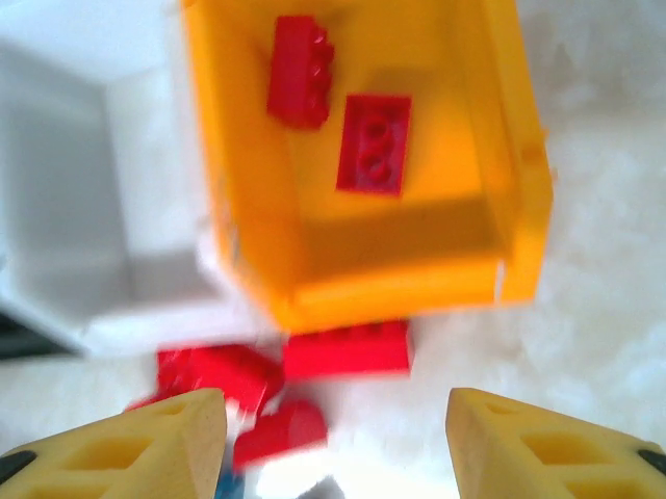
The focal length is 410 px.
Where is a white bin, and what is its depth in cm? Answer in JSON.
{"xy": [73, 208], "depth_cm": 23.0}
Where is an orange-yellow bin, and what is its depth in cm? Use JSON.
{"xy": [500, 156], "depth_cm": 15.9}
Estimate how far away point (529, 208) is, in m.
0.14
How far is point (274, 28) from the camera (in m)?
0.21
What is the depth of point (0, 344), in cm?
24.0
